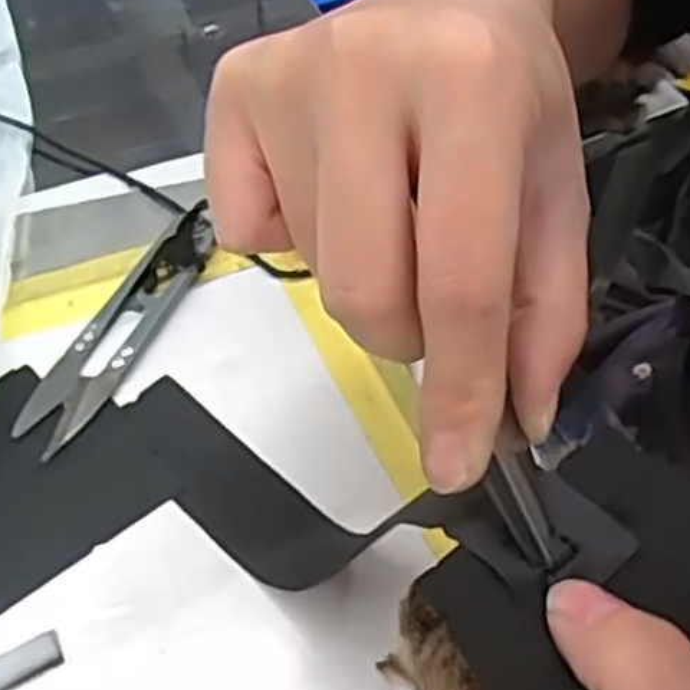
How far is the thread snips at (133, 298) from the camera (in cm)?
31.9
